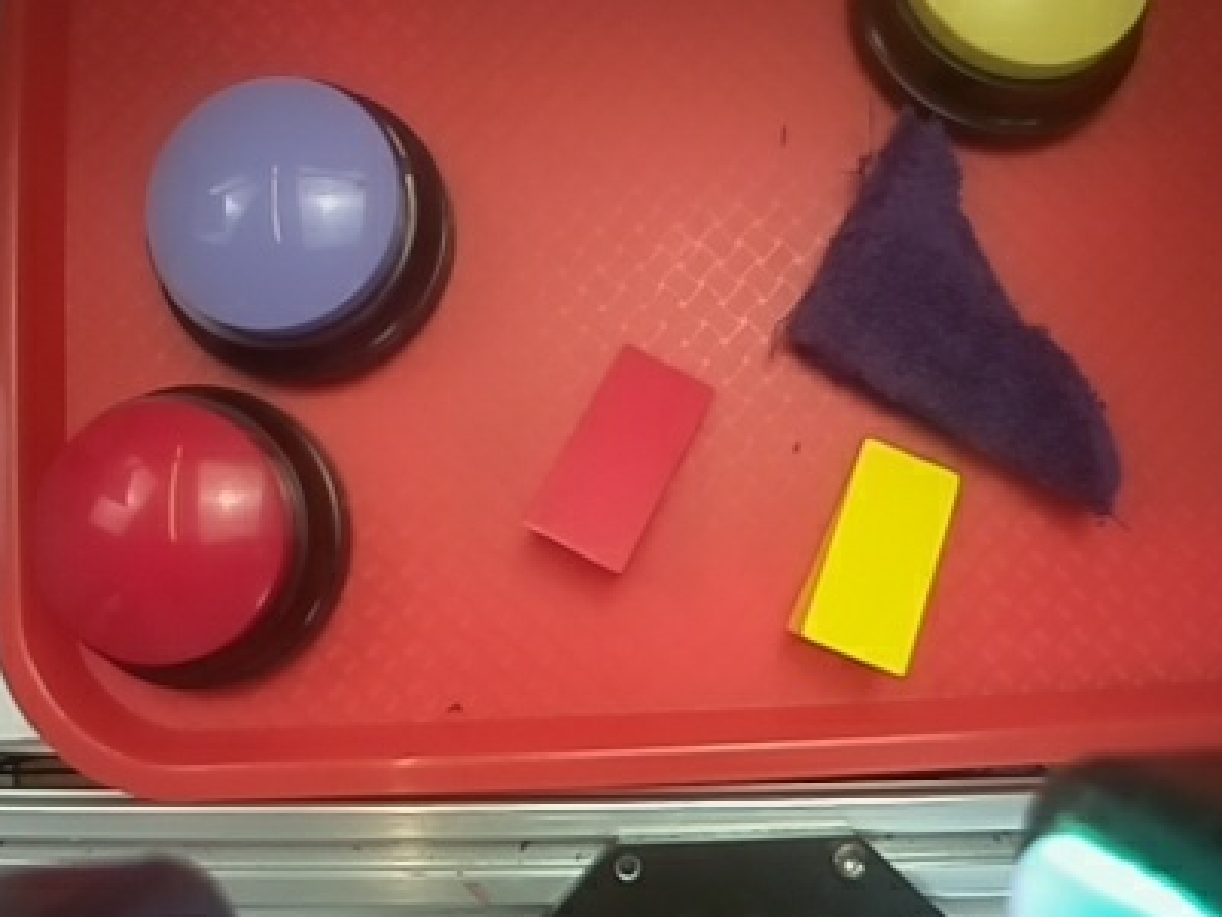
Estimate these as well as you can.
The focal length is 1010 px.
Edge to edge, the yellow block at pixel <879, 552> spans 3.2 cm.
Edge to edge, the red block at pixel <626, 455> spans 3.0 cm.
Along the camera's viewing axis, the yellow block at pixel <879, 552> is 28.1 cm out.
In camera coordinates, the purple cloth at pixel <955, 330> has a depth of 27.9 cm.
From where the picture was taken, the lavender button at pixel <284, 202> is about 26.2 cm away.
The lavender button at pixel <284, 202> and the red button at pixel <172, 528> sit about 9.1 cm from each other.
